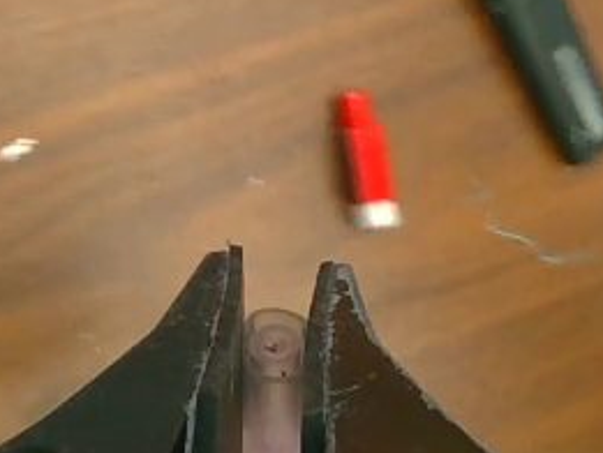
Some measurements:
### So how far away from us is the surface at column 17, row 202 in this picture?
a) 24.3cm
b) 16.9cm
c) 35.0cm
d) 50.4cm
a) 24.3cm

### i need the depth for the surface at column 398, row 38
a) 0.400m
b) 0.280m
b) 0.280m

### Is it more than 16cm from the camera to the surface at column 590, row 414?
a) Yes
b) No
a) Yes

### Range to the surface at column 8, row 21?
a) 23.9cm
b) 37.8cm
a) 23.9cm

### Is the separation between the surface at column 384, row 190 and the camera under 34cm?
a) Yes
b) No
a) Yes

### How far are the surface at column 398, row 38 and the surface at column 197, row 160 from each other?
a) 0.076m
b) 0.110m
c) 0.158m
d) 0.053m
a) 0.076m

